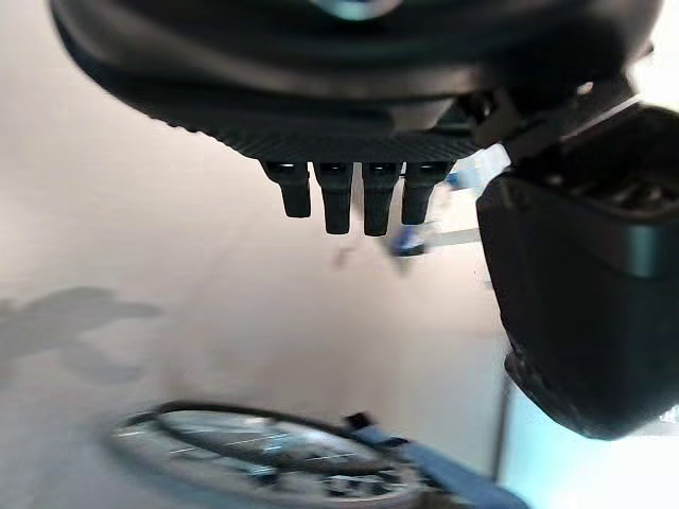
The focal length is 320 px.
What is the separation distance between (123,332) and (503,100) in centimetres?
65.8

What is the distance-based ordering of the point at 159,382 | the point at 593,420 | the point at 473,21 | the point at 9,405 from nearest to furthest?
1. the point at 473,21
2. the point at 593,420
3. the point at 9,405
4. the point at 159,382

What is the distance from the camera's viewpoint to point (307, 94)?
5.0cm

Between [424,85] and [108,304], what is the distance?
64.6cm

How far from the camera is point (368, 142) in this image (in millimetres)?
66

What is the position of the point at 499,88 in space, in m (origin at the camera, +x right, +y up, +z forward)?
(0.022, 0.027, 0.049)

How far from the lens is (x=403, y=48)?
0.141ft

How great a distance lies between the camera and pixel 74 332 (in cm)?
49.6

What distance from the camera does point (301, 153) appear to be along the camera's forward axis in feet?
0.248

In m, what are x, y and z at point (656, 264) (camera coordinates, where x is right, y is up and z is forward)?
(0.041, 0.000, 0.044)

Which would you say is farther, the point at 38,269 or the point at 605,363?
the point at 38,269

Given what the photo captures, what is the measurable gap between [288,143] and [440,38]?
36 millimetres

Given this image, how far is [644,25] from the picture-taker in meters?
0.043

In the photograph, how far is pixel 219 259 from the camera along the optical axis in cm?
68.1

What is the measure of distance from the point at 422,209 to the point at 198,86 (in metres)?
0.120

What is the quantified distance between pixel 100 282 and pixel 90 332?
80 millimetres

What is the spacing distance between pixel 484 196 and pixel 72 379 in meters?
0.650

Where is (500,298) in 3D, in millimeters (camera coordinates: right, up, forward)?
(32, -7, 71)

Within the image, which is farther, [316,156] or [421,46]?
[316,156]

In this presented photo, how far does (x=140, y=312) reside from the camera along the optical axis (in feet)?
1.861

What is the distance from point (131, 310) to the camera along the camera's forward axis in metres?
0.556

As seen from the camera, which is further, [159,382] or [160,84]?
[159,382]

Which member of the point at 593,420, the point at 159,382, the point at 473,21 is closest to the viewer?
the point at 473,21
